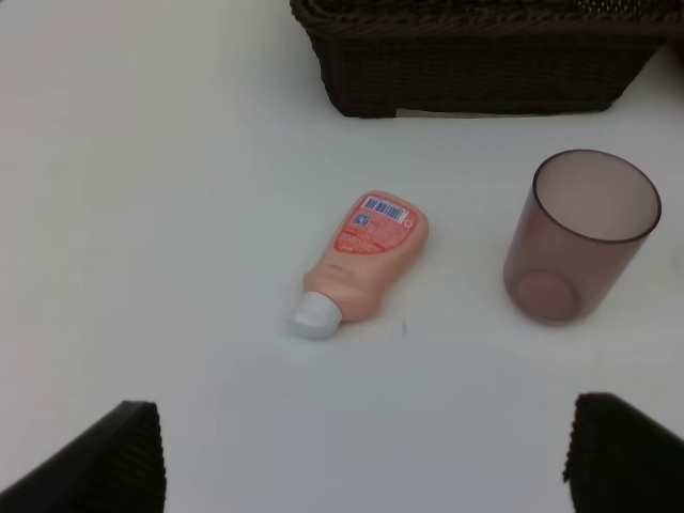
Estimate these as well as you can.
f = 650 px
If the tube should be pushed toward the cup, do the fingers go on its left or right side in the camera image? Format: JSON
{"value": "left"}
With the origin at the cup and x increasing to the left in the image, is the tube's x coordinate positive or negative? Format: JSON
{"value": "positive"}
